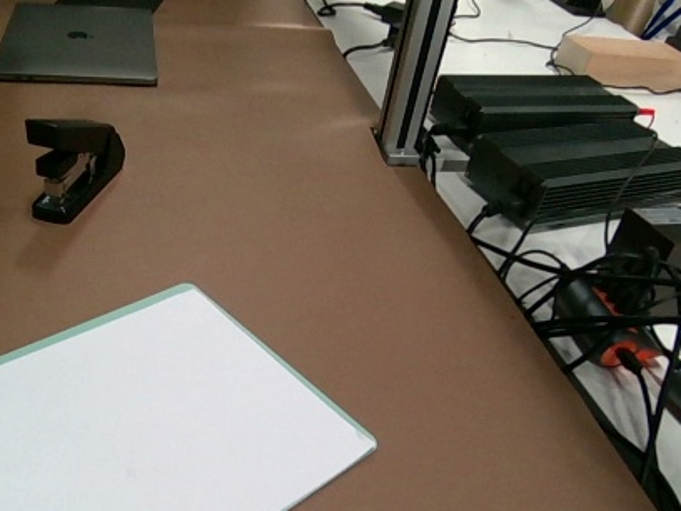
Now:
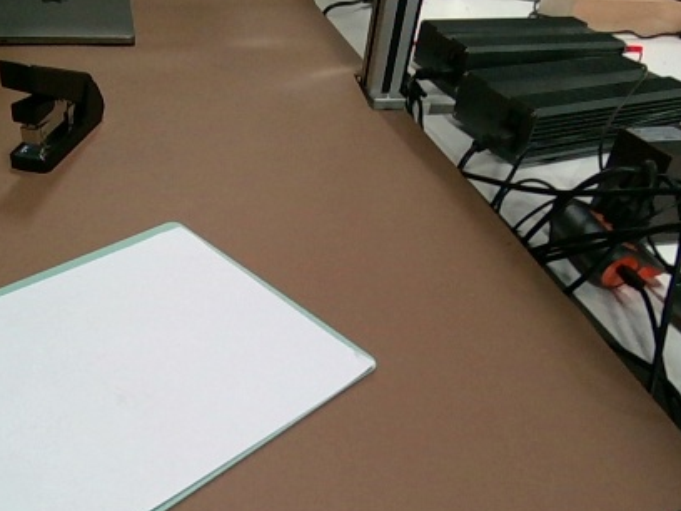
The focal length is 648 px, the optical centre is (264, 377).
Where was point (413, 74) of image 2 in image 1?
[428, 129]
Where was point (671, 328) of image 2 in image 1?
[666, 414]
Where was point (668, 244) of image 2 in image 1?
[667, 326]
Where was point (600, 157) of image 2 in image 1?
[606, 226]
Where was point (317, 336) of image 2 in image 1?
[322, 413]
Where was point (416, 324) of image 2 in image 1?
[418, 403]
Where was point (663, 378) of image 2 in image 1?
[654, 468]
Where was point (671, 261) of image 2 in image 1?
[669, 347]
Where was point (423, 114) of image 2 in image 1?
[436, 171]
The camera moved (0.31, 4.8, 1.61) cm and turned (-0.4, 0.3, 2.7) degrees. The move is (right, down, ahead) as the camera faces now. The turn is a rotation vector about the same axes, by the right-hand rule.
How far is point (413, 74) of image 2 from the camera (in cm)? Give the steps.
In image 1: (428, 129)
Lens distortion: small
With the camera's turn undone = (428, 129) rotated by (0.4, -0.3, -2.7) degrees = (413, 117)
Parallax in y = 117 - 74 = 43 px
Pixels from centre = 117 - 377 = -260 px
Depth = (focal length * move down - pixels from centre * move ahead) / parallax = (648 * 4.8 - (-260) * 1.61) / 43 = (3110.4 - (-418.6)) / 43 = 3529 / 43 = 82.1 cm
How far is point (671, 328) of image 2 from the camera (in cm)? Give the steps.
In image 1: (666, 414)
Lens distortion: small
With the camera's turn undone = (666, 414) rotated by (0.4, -0.3, -2.7) degrees = (662, 391)
Parallax in y = 391 - 328 = 63 px
Pixels from centre = 391 - 377 = 14 px
Depth = (focal length * move down - pixels from centre * move ahead) / parallax = (648 * 4.8 - 14 * 1.61) / 63 = (3110.4 - 22.54) / 63 = 3087.86 / 63 = 49.0 cm
